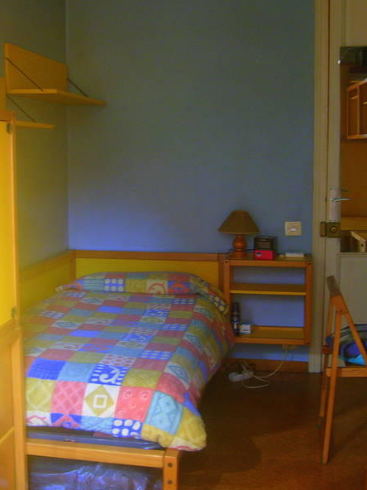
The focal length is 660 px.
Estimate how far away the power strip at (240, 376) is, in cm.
403.8
